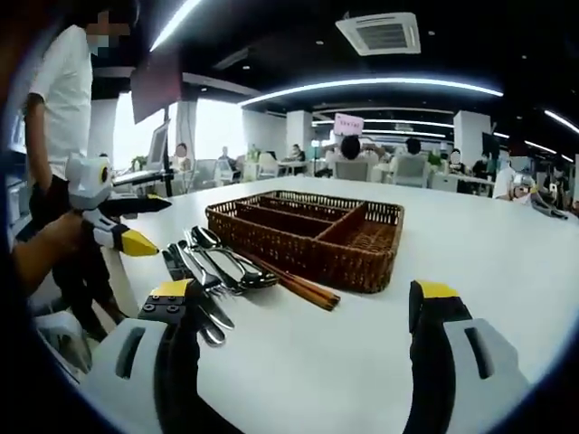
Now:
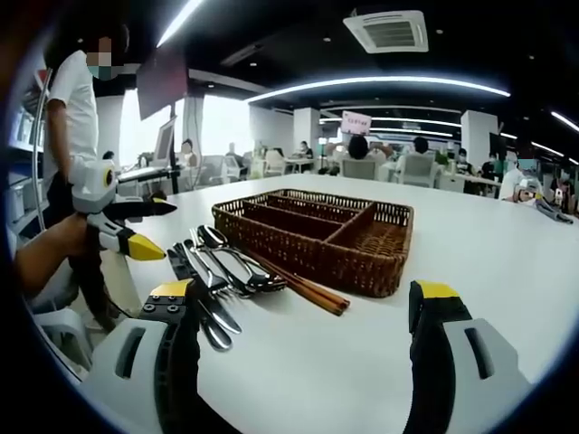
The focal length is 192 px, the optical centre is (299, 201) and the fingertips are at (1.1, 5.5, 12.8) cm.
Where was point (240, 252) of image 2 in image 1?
[233, 251]
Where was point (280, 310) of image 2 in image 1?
[273, 306]
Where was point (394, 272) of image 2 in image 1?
[384, 268]
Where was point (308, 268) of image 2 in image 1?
[299, 266]
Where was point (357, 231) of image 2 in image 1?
[348, 230]
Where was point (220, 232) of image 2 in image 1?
[213, 233]
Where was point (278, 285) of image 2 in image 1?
[270, 281]
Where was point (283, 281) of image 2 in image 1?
[275, 278]
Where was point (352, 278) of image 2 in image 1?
[342, 275]
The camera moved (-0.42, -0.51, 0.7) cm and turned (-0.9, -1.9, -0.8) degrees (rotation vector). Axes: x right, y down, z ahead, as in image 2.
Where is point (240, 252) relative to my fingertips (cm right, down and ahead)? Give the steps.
Same point in image 1: (233, 251)
Lens distortion: small
Corrected for the turn = (233, 251) rotated by (0.9, 1.9, 0.8) degrees = (240, 246)
Shift in y = 246 - 252 = -6 px, too small to triangulate
Depth ~ 29.3 cm
Right of the camera ~ -9.6 cm
Down from the camera ~ 8.3 cm
From the fingertips = (right, down, depth) - fingertips = (-9.6, 8.3, 29.3) - (1.1, 5.5, 12.8) = (-10.7, 2.8, 16.5) cm
Is that point where the fingertips would close? no
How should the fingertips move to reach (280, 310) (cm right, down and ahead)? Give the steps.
Same point in image 1: (273, 306)
Lens distortion: too large to triangulate
Depth ~ 17.7 cm
Right of the camera ~ -2.0 cm
Down from the camera ~ 11.5 cm
From the fingertips = (right, down, depth) - fingertips = (-2.0, 11.5, 17.7) - (1.1, 5.5, 12.8) = (-3.1, 6.0, 4.9) cm
Is that point where the fingertips would close? no
